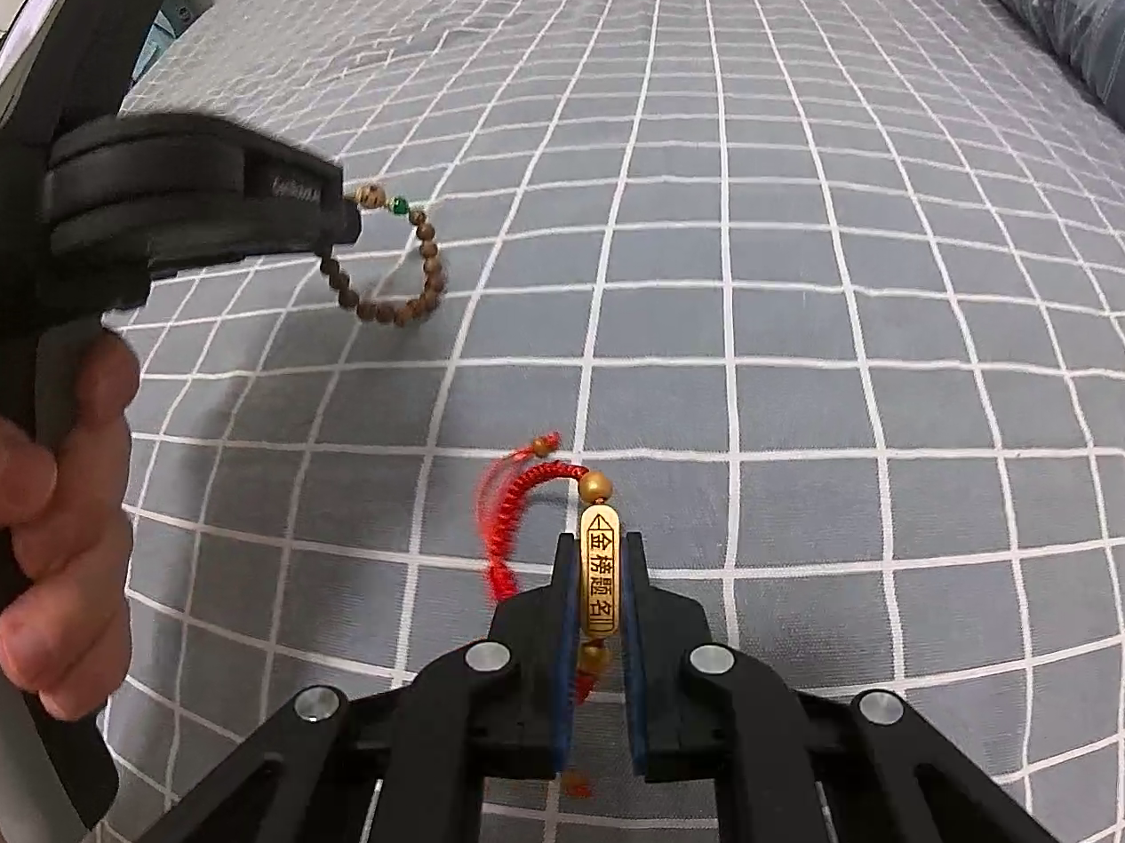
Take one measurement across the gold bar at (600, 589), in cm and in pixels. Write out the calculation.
Physical span ≈ 2.8 cm
Edges: (599, 504), (601, 638)
Span in pixels = √((601 - 599)² + (638 - 504)²) = 134 px
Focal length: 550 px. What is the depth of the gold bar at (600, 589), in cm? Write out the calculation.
Depth = focal length × physical span / span in pixels = 550 × 2.8 / 134 = 11.5 cm
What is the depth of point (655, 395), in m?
0.182
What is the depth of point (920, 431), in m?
0.165
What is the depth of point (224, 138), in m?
0.065
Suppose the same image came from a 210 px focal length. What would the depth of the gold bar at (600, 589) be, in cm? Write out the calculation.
Depth = focal length × physical span / span in pixels = 210 × 2.8 / 134 = 4.4 cm
